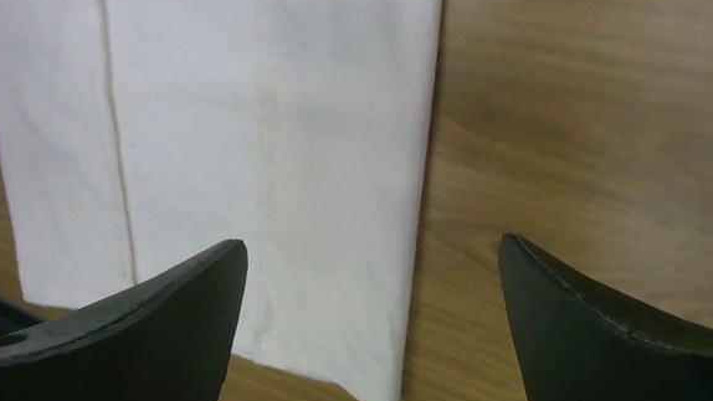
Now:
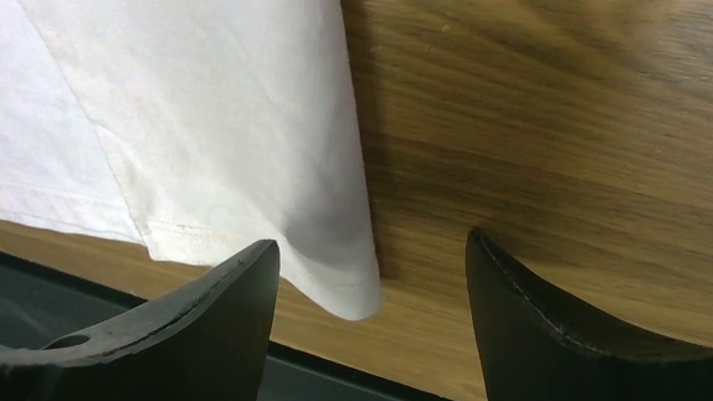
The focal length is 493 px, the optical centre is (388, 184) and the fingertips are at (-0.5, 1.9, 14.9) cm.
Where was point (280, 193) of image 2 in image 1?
[358, 324]
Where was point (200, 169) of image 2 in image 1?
[314, 306]
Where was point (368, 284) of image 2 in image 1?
[395, 390]
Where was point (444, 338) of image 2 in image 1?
out of view
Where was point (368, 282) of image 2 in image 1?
[395, 388]
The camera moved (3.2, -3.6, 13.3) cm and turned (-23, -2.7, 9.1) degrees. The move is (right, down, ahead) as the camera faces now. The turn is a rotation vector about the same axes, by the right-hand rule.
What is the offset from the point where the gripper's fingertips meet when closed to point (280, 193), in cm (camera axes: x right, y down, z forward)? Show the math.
Same point in image 1: (358, 324)
Lens distortion: small
Corrected for the turn = (358, 324) rotated by (23, 2.7, -9.1) degrees = (388, 124)
Disparity in x = 388 - 280 = 108 px
Pixels from centre = 388 - 388 = 0 px
Depth = (focal length * move right - pixels from centre * move ahead) / disparity = (493 * 3.2 - 0 * 13.3) / 108 = (1577.6 - 0) / 108 = 1577.6 / 108 = 14.6 cm
Right of the camera = (x - centre x) * depth / focal length = (280 - 388) * 14.6 / 493 = -3.2 cm
Down from the camera = (y - centre y) * depth / focal length = (193 - 184) * 14.6 / 493 = 0.3 cm
From the fingertips = (right, down, depth) - fingertips = (-3.2, 0.3, 14.6) - (-0.5, 1.9, 14.9) = (-2.7, -1.6, -0.3) cm
Between the fingers? maybe
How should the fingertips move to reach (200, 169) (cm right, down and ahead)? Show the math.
Same point in image 1: (314, 306)
Lens distortion: small
Corrected for the turn = (314, 306) rotated by (23, 2.7, -9.1) degrees = (343, 114)
Disparity in x = 343 - 200 = 143 px
Pixels from centre = 343 - 388 = -45 px
Depth = (focal length * move right - pixels from centre * move ahead) / disparity = (493 * 3.2 - (-45) * 13.3) / 143 = (1577.6 - (-598.5)) / 143 = 2176.1 / 143 = 15.2 cm
Right of the camera = (x - centre x) * depth / focal length = (200 - 388) * 15.2 / 493 = -5.8 cm
Down from the camera = (y - centre y) * depth / focal length = (169 - 184) * 15.2 / 493 = -0.5 cm
From the fingertips = (right, down, depth) - fingertips = (-5.8, -0.5, 15.2) - (-0.5, 1.9, 14.9) = (-5.3, -2.4, 0.3) cm
Between the fingers? no
